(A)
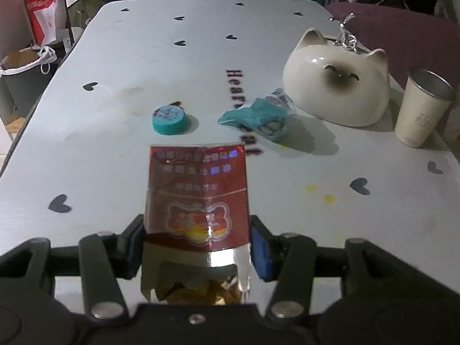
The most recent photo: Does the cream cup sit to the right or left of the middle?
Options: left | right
right
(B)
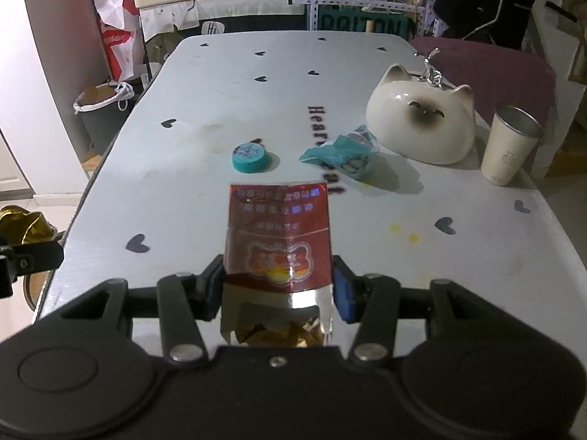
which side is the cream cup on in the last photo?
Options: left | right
right
